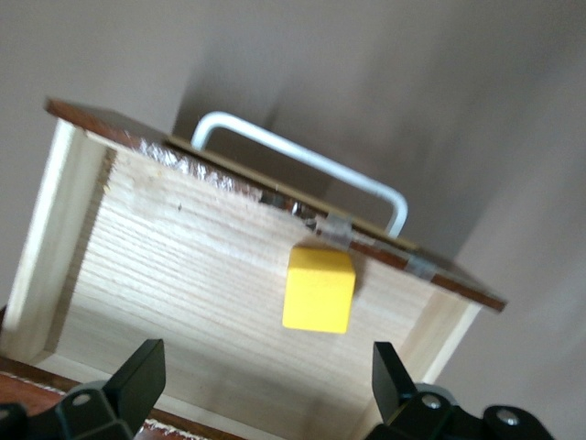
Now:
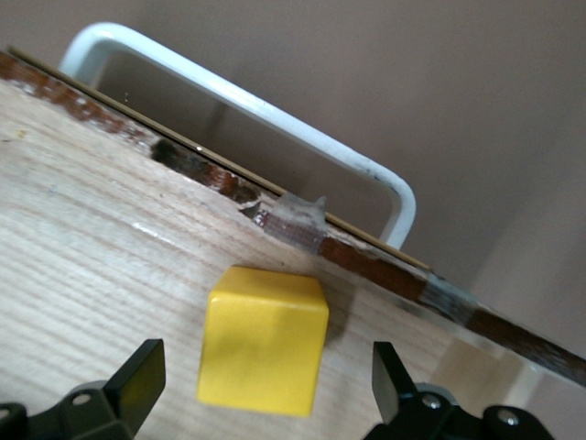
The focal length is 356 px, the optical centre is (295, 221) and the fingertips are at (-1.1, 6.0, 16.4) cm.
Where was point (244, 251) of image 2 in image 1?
[300, 238]
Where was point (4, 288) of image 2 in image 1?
[156, 266]
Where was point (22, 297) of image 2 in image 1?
[168, 271]
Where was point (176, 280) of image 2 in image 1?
[258, 257]
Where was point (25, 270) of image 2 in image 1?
[168, 256]
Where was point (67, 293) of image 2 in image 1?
[193, 268]
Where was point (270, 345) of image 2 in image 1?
[323, 296]
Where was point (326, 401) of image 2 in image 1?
[355, 326]
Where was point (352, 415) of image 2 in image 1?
[372, 335]
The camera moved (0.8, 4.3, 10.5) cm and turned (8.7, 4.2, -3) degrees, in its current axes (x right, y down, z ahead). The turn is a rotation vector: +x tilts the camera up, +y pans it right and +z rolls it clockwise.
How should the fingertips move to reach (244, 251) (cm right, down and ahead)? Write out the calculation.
Match in image 1: (300, 238)
Lens distortion: small
Corrected for the turn = (300, 238) rotated by (-8.7, -4.2, 3) degrees = (271, 293)
Disparity in y = 293 - 251 = 42 px
Pixels from centre = 293 - 221 = 72 px
Depth = (focal length * move down - pixels from centre * move ahead) / disparity = (356 * 4.3 - 72 * 10.5) / 42 = (1530.8 - 756) / 42 = 774.8 / 42 = 18.4 cm
Right of the camera = (x - centre x) * depth / focal length = (244 - 295) * 18.4 / 356 = -2.6 cm
Down from the camera = (y - centre y) * depth / focal length = (251 - 221) * 18.4 / 356 = 1.6 cm
Offset = (right, down, depth) - fingertips = (-2.6, 1.6, 18.4) - (-1.1, 6.0, 16.4) = (-1.5, -4.4, 2.0) cm
Between the fingers? no
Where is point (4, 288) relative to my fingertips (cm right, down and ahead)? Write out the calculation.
Match in image 1: (156, 266)
Lens distortion: small
Corrected for the turn = (156, 266) rotated by (-8.7, -4.2, 3) degrees = (116, 316)
Disparity in x = 116 - 4 = 112 px
Pixels from centre = 116 - 295 = -179 px
Depth = (focal length * move right - pixels from centre * move ahead) / disparity = (356 * 0.8 - (-179) * 10.5) / 112 = (284.8 - (-1879.5)) / 112 = 2164.3 / 112 = 19.3 cm
Right of the camera ≈ -16.0 cm
Down from the camera ≈ 3.7 cm
Offset = (right, down, depth) - fingertips = (-16.0, 3.7, 19.3) - (-1.1, 6.0, 16.4) = (-14.9, -2.3, 2.9) cm
Between the fingers? no
